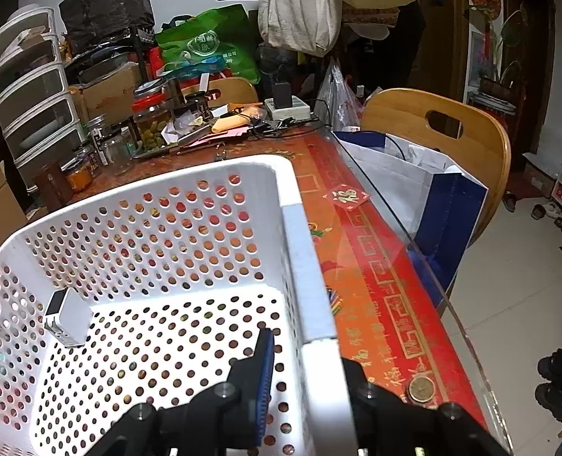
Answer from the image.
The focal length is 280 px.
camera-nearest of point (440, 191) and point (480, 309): Point (440, 191).
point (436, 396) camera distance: 0.152 metres.
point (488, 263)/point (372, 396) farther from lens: Point (488, 263).
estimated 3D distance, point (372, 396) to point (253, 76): 1.183 metres.
